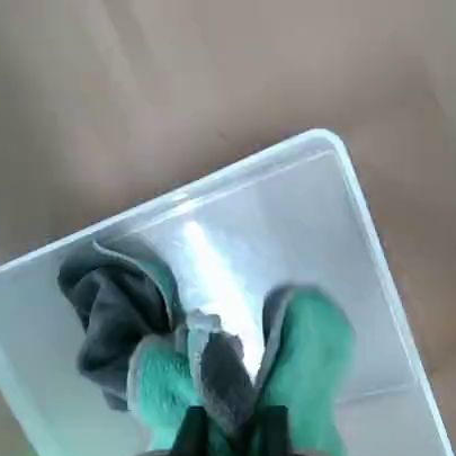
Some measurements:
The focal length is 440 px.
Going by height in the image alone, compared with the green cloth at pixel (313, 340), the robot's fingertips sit lower.
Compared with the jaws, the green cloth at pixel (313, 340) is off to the right.
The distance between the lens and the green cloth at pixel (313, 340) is 6 inches.
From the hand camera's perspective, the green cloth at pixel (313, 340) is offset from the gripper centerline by 1 inch up.
